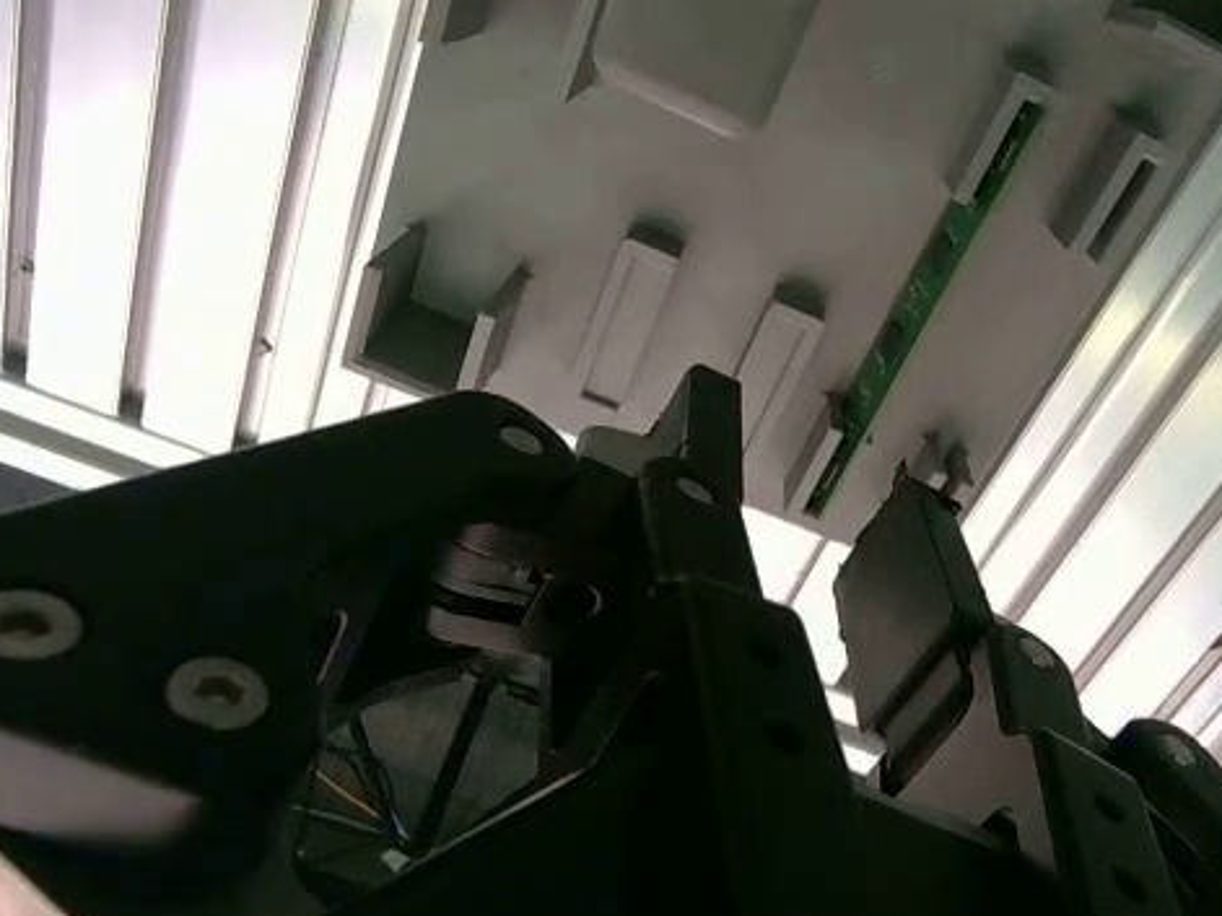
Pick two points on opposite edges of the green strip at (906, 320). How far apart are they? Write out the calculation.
True span: about 12.9 cm
Endpoints: (810, 495), (1027, 102)
Span in the image = sqrt((1027 - 810)^2 + (495 - 102)^2) = 449 px
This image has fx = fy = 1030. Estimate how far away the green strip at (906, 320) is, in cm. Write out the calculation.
Depth = focal length * true span / span in the image = 1030 * 12.9 / 449 = 29.6 cm
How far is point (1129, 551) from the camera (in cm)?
36.6
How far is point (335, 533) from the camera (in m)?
0.087
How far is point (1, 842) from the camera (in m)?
0.064
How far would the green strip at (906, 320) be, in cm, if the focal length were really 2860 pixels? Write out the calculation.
Depth = focal length * true span / span in the image = 2860 * 12.9 / 449 = 82.2 cm
